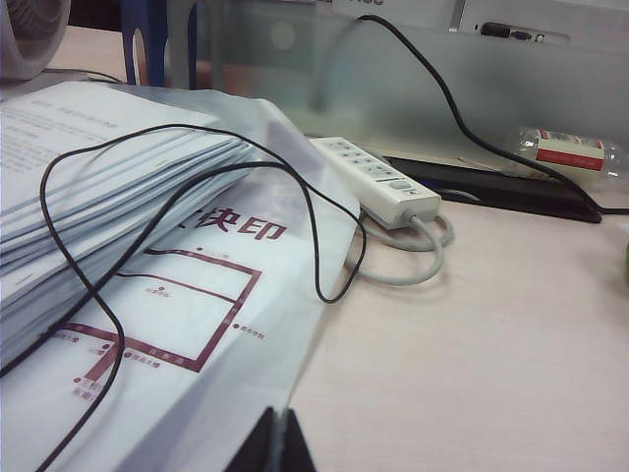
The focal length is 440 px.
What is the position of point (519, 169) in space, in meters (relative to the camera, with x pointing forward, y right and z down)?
(0.588, 0.258, -0.089)

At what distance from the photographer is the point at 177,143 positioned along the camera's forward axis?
0.373 meters

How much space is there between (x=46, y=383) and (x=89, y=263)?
79mm

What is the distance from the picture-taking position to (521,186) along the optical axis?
1.813 feet

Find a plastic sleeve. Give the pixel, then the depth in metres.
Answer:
(221, 285), 0.311 metres

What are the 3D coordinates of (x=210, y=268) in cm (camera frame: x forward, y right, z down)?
(32.4, -8.1, 2.3)

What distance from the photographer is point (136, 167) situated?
33.3 cm

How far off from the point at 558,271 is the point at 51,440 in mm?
412

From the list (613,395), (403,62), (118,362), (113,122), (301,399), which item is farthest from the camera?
(403,62)

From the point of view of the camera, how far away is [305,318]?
12.25 inches

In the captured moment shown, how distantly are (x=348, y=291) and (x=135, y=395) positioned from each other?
0.181m

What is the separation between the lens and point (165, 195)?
338 millimetres

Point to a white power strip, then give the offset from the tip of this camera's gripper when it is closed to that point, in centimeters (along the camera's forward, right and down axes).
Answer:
(372, 178), offset (36.5, 6.1, -9.8)

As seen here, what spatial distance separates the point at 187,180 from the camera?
13.97 inches

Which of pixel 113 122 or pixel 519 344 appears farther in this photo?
pixel 113 122

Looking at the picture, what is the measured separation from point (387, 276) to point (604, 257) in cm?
23.7

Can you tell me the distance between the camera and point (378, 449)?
0.814 feet

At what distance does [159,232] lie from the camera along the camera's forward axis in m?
0.331

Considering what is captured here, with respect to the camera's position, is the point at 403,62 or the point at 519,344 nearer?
the point at 519,344
